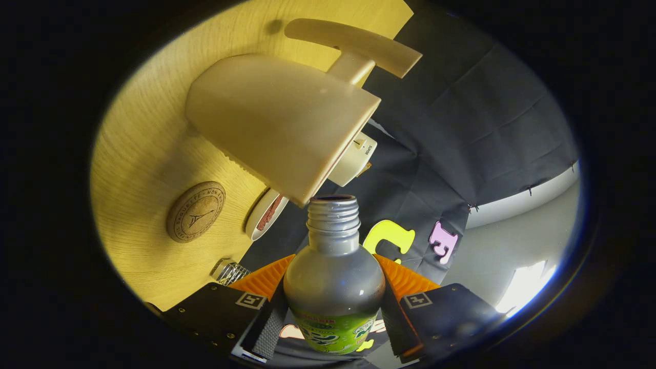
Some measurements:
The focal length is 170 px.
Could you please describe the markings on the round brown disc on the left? It has a ring of dark lettering around its edge and a dark design in the middle.
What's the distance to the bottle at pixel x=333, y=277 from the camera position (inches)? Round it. 3 inches
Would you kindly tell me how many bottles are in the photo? There is one bottle.
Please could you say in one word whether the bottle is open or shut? Open
